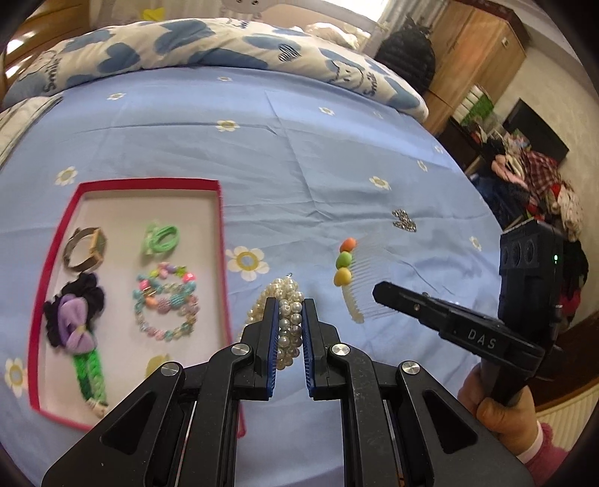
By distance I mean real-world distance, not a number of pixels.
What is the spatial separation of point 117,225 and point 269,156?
270 millimetres

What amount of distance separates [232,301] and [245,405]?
105 mm

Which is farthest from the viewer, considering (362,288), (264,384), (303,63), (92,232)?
(303,63)

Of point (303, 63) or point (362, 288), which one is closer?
point (362, 288)

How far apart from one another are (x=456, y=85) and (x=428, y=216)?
2.053 m

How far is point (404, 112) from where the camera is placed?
94.7 centimetres

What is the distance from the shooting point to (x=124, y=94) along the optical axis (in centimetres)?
38.4

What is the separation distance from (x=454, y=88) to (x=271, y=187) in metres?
2.295

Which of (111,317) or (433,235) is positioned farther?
(433,235)

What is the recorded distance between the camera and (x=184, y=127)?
36.6 cm

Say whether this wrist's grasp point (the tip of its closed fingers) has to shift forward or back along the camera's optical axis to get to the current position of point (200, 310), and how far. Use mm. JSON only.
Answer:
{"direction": "forward", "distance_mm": 79}

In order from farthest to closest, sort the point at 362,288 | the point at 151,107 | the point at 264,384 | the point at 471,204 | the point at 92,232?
the point at 471,204, the point at 151,107, the point at 362,288, the point at 92,232, the point at 264,384

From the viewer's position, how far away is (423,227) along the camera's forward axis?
42.1cm

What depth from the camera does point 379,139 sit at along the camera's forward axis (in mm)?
601

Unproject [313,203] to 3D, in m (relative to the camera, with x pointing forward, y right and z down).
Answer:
(0.350, 0.037, -0.067)

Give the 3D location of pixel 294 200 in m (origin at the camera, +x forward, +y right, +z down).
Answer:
(0.340, 0.007, -0.069)

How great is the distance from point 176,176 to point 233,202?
0.321 ft

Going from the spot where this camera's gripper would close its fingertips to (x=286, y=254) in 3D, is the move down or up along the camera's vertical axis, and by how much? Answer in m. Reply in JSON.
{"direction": "up", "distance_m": 0.025}

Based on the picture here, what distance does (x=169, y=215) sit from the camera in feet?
0.854

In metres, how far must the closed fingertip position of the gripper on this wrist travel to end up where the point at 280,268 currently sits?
0.140

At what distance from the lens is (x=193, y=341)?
190 mm

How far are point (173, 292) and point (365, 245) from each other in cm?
26.8

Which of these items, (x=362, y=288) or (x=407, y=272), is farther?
(x=407, y=272)

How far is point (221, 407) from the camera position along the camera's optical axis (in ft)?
0.170

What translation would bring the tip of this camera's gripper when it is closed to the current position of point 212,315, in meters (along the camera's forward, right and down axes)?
(0.080, -0.075, 0.032)

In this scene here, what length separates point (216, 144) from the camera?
36.2 centimetres

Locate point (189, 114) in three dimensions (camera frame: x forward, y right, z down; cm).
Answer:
(39.4, -20.7, -27.5)
